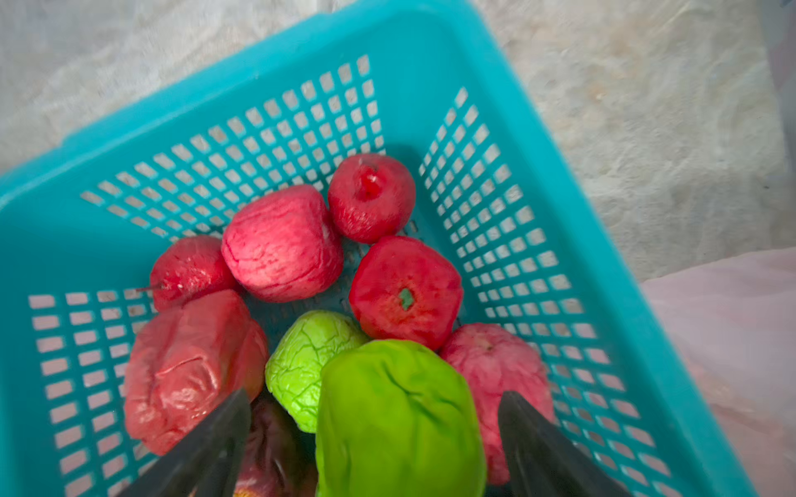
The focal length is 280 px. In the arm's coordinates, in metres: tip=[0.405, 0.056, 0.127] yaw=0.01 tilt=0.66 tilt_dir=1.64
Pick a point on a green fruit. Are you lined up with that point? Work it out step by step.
Green fruit: at (399, 435)
Where the gripper would land if lowered straight down: (383, 407)
Error right in the image ≈ 0.006 m
Error up in the image ≈ -0.006 m
Image right, in the arm's axes = (cos(yaw), sin(yaw)) = (cos(0.01), sin(0.01)) = (1.000, 0.010)
Image up, in the arm's axes = (-sin(yaw), cos(yaw)) = (-0.010, 1.000)
Move = error right × image right + error up × image up = 0.006 × (1.000, 0.010) + (-0.006) × (-0.010, 1.000) = (0.006, -0.006) m
Target = tip + move = (0.405, 0.056) + (0.006, -0.006) = (0.411, 0.050) m
Length of the move = √(0.006² + (-0.006)²) = 0.008 m
Lined up (within 0.02 m)? 0.008 < 0.02, so yes
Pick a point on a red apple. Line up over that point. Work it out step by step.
Red apple: at (283, 249)
Where the gripper would land if lowered straight down: (383, 407)
Error right in the image ≈ -0.060 m
Error up in the image ≈ 0.062 m
Image right, in the arm's axes = (cos(yaw), sin(yaw)) = (cos(0.01), sin(0.01)) = (1.000, 0.010)
Image up, in the arm's axes = (-sin(yaw), cos(yaw)) = (-0.010, 1.000)
Move = error right × image right + error up × image up = -0.060 × (1.000, 0.010) + 0.062 × (-0.010, 1.000) = (-0.061, 0.061) m
Target = tip + move = (0.405, 0.056) + (-0.061, 0.061) = (0.344, 0.117) m
Length of the move = √((-0.061)² + 0.061²) = 0.086 m
Lined up before the move (within 0.02 m)? 0.086 ≥ 0.02, so no
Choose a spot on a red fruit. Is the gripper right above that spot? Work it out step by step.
Red fruit: at (371, 187)
Where the gripper would land if lowered straight down: (383, 407)
Error right in the image ≈ -0.010 m
Error up in the image ≈ 0.101 m
Image right, in the arm's axes = (cos(yaw), sin(yaw)) = (cos(0.01), sin(0.01)) = (1.000, 0.010)
Image up, in the arm's axes = (-sin(yaw), cos(yaw)) = (-0.010, 1.000)
Move = error right × image right + error up × image up = -0.010 × (1.000, 0.010) + 0.101 × (-0.010, 1.000) = (-0.011, 0.101) m
Target = tip + move = (0.405, 0.056) + (-0.011, 0.101) = (0.394, 0.157) m
Length of the move = √((-0.011)² + 0.101²) = 0.102 m
Lined up (within 0.02 m)? 0.102 ≥ 0.02, so no
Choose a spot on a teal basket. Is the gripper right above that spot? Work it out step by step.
Teal basket: at (388, 76)
Where the gripper would land if lowered straight down: (383, 407)
Error right in the image ≈ 0.001 m
Error up in the image ≈ 0.150 m
Image right, in the arm's axes = (cos(yaw), sin(yaw)) = (cos(0.01), sin(0.01)) = (1.000, 0.010)
Image up, in the arm's axes = (-sin(yaw), cos(yaw)) = (-0.010, 1.000)
Move = error right × image right + error up × image up = 0.001 × (1.000, 0.010) + 0.150 × (-0.010, 1.000) = (-0.001, 0.150) m
Target = tip + move = (0.405, 0.056) + (-0.001, 0.150) = (0.404, 0.206) m
Length of the move = √((-0.001)² + 0.150²) = 0.150 m
Lined up (within 0.02 m)? 0.150 ≥ 0.02, so no
